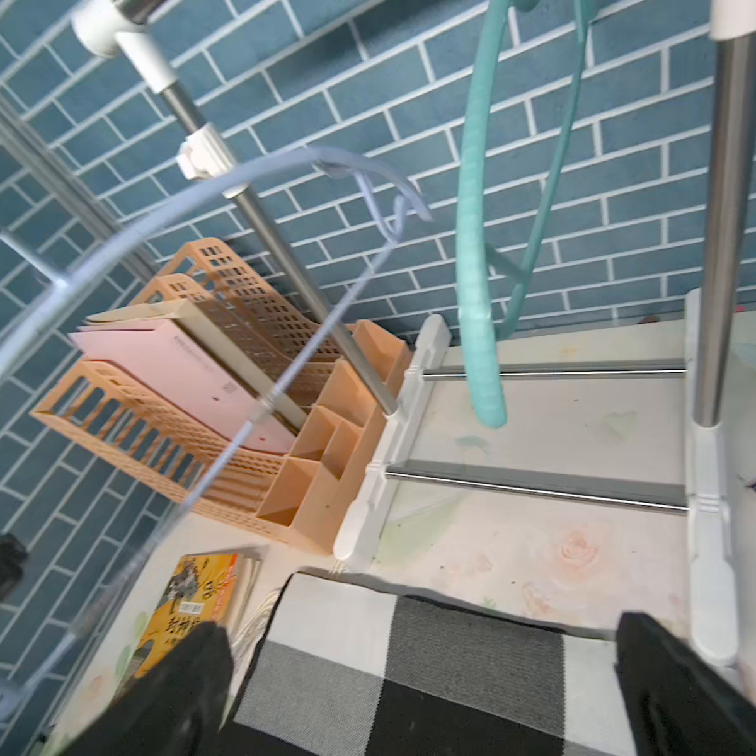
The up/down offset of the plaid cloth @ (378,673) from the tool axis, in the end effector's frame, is 13.6in down.
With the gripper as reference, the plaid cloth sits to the left.
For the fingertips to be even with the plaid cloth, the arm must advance 8.1in.
